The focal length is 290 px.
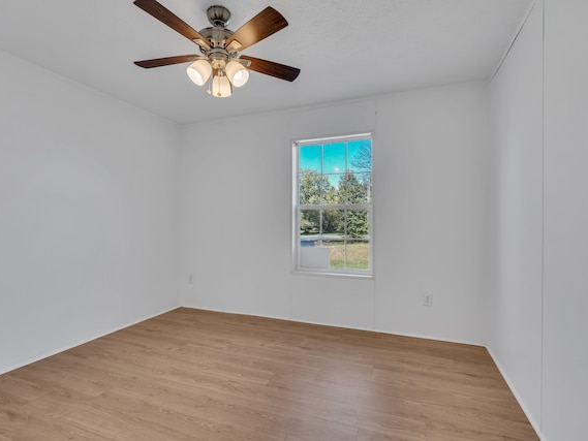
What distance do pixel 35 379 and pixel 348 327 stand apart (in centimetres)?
286

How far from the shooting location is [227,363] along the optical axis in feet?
8.33

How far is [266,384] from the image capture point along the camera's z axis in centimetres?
220

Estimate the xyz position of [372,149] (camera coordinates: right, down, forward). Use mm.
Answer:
(886, -805, 3271)

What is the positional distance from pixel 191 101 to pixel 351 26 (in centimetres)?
209

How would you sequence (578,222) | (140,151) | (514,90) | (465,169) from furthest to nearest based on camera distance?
(140,151) → (465,169) → (514,90) → (578,222)

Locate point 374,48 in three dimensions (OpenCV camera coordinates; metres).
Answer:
(0.64, -1.36, 2.29)

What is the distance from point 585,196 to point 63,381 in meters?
3.46

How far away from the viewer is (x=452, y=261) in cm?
296

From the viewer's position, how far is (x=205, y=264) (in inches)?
161

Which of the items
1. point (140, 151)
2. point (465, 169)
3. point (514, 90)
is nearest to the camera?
point (514, 90)

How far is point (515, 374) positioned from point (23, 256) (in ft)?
13.1

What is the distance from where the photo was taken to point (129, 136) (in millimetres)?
3434

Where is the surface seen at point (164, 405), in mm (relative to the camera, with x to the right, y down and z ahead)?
(-873, 1249, 1948)

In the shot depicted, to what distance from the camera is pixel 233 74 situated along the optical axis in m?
1.85

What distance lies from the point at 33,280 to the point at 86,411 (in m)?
1.35

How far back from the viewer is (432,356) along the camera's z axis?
2.64m

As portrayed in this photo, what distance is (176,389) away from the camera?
6.98ft

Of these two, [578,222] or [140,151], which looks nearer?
[578,222]

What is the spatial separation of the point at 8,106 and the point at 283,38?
2.33 meters

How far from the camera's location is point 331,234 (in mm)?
3563

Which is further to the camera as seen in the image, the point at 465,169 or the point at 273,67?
the point at 465,169

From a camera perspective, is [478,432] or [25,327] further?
[25,327]
